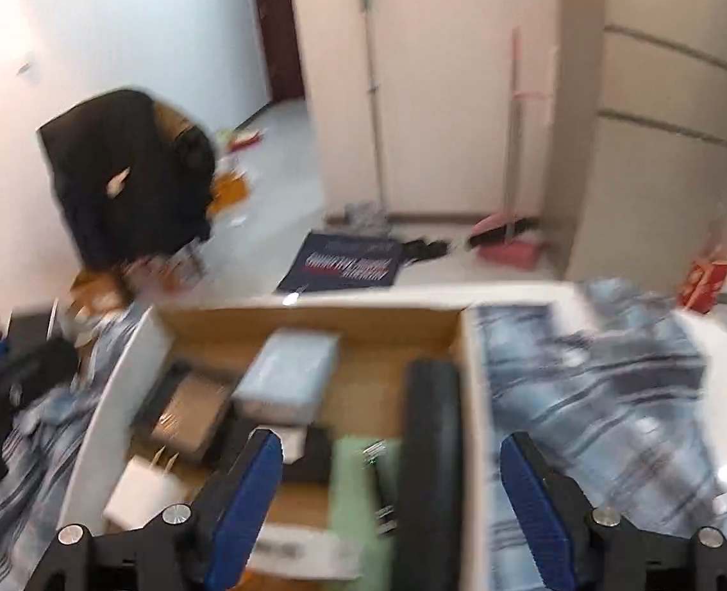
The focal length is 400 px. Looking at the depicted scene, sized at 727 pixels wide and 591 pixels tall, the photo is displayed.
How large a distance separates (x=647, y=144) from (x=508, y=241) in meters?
0.680

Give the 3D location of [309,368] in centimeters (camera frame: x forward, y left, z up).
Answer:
(23.6, 3.3, -4.4)

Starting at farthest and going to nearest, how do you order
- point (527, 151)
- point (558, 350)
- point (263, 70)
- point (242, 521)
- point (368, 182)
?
point (263, 70) → point (368, 182) → point (527, 151) → point (558, 350) → point (242, 521)

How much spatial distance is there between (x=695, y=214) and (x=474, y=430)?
1.315 meters

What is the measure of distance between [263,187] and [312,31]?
117.4cm

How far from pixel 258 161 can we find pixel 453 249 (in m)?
1.728

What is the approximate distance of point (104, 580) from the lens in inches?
2.09

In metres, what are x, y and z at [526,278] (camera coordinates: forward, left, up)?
(1.386, -0.607, 0.072)

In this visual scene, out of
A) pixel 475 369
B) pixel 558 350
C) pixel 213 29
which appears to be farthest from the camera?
pixel 213 29

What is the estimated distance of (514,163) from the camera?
1.239m

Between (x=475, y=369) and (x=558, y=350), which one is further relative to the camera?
(x=558, y=350)

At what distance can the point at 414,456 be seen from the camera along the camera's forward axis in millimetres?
194

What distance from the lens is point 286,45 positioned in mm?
3438

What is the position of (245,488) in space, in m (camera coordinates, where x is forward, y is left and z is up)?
(0.082, 0.029, -0.045)

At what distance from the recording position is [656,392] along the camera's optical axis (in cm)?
20.2

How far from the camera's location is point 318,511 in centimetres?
19.5

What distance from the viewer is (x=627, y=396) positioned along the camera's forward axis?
216 millimetres

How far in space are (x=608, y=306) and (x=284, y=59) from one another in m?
4.244

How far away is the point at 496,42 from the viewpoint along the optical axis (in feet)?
3.721

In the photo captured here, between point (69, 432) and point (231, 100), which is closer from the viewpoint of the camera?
point (69, 432)

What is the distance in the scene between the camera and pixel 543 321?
27.4cm

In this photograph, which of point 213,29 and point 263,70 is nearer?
point 213,29

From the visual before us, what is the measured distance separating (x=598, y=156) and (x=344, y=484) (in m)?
1.111
